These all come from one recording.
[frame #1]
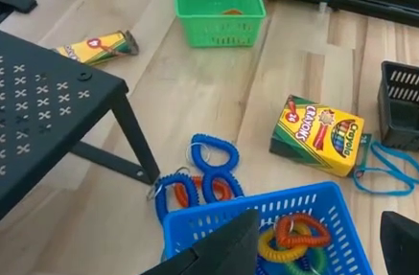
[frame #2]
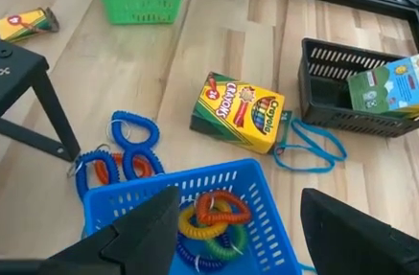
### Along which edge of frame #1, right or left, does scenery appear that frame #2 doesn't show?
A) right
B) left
B) left

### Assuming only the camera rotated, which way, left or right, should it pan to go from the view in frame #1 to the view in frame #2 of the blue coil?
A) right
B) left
A) right

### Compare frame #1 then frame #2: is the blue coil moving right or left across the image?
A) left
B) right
A) left

